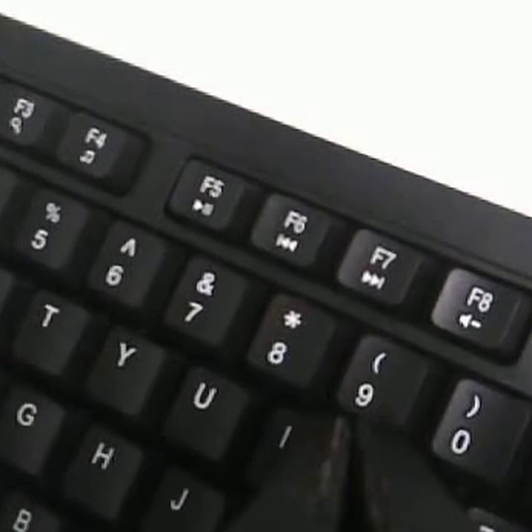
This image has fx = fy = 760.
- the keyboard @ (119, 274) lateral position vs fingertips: 0.046 meters to the left
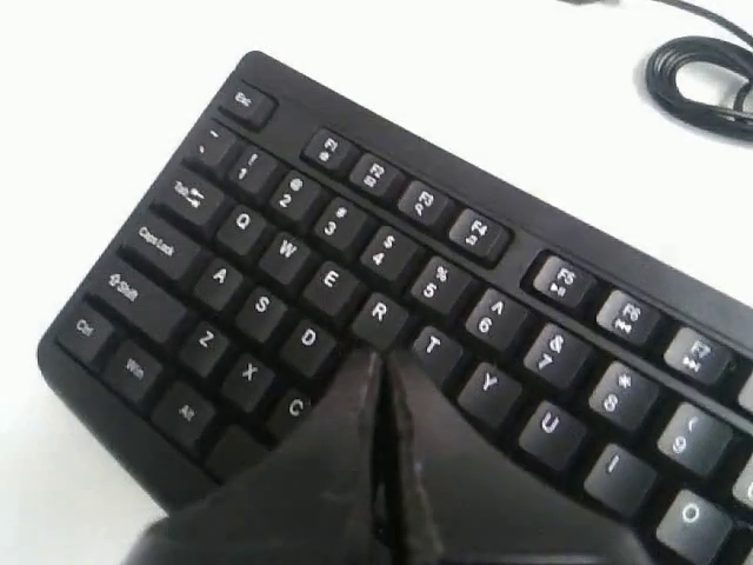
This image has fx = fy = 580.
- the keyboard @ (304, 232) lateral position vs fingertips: 0.024 meters to the left
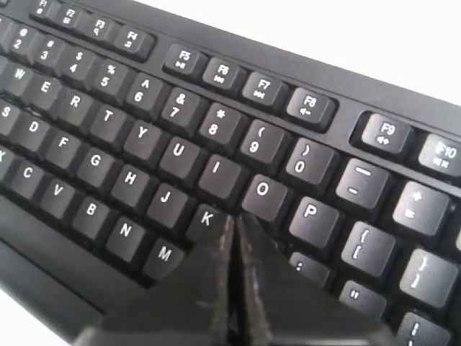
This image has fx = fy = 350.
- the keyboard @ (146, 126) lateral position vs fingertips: 0.037 meters to the left
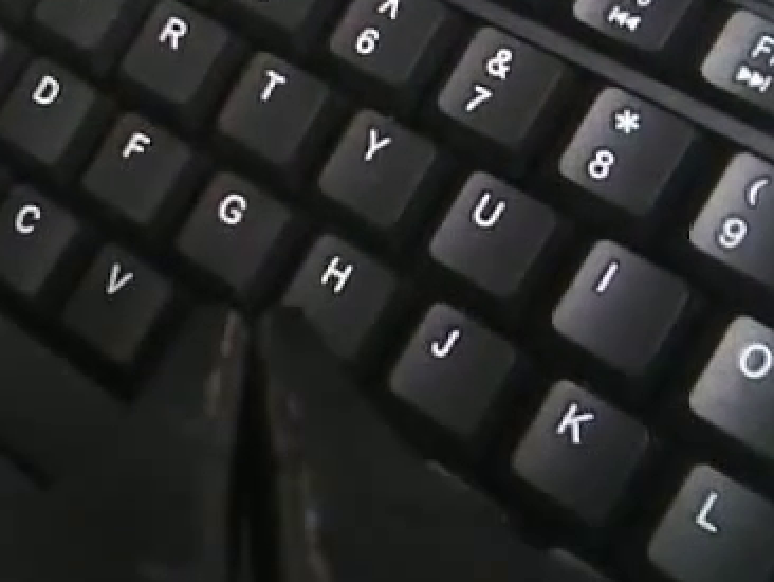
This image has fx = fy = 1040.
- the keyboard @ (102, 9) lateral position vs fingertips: 0.023 meters to the left
